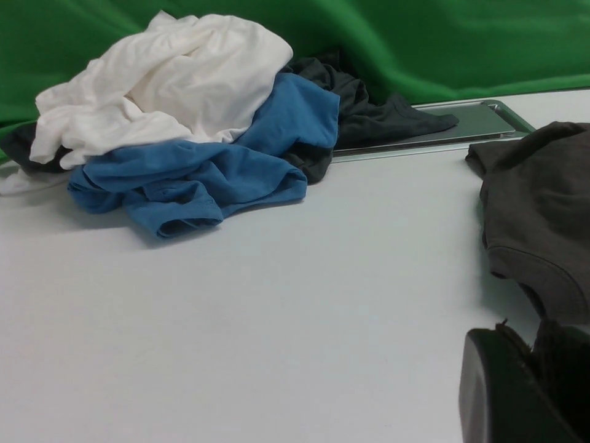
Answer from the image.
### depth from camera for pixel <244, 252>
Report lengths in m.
Pixel <244, 252> has a depth from the camera of 0.434 m.

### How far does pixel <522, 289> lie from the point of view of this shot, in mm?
Measured from the camera, pixel <522, 289> is 362 mm away.

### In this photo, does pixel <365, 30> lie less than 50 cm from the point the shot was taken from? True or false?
False.

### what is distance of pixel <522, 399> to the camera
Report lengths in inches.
Relative to the camera, pixel <522, 399> sits at a depth of 3.4 in.

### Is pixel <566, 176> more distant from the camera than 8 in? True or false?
True.

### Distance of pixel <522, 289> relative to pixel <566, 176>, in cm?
The estimated distance from pixel <522, 289> to pixel <566, 176> is 13.0 cm.

